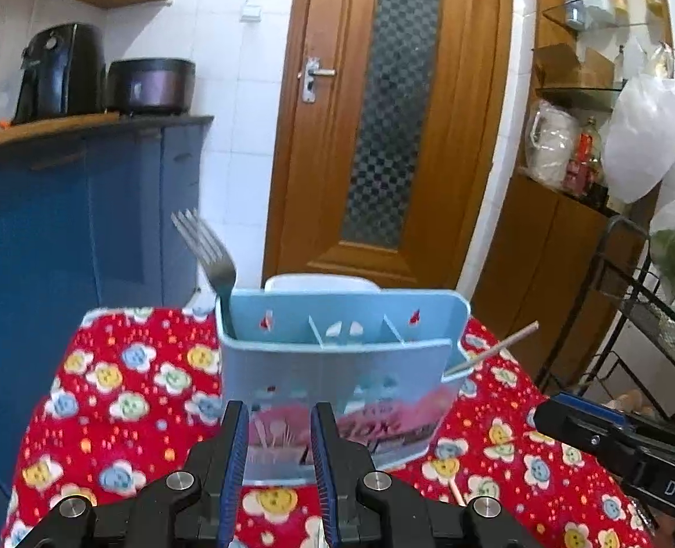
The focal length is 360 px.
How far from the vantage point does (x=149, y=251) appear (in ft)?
3.18

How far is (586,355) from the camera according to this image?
73.9 centimetres

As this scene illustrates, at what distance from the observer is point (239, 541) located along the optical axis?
0.595 feet

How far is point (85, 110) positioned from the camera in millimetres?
696

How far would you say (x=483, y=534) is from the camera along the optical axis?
0.06 metres

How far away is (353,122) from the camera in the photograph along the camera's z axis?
4.225 ft

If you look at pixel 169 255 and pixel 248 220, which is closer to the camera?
pixel 169 255

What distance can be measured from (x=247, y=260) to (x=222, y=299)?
1351mm

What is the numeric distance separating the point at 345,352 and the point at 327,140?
1246 mm

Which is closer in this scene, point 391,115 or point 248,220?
point 391,115

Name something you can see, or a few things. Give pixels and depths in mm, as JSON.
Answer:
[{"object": "metal fork", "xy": [206, 253], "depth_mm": 211}, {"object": "wooden door", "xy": [395, 96], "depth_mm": 1258}, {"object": "light blue utensil holder", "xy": [337, 381], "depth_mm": 206}, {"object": "red flowered cloth", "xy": [128, 444], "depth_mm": 235}, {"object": "chopstick", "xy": [494, 352], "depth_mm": 254}]

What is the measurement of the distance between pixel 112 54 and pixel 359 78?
101.8 centimetres

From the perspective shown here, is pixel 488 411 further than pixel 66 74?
No

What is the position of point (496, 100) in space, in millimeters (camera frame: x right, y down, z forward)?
(674, -723, 1256)

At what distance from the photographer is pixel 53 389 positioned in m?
0.27

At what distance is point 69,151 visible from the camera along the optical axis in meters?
0.50

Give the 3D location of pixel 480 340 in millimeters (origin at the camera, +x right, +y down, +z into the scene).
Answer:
(212, 91, 494)

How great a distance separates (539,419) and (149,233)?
3.442 ft
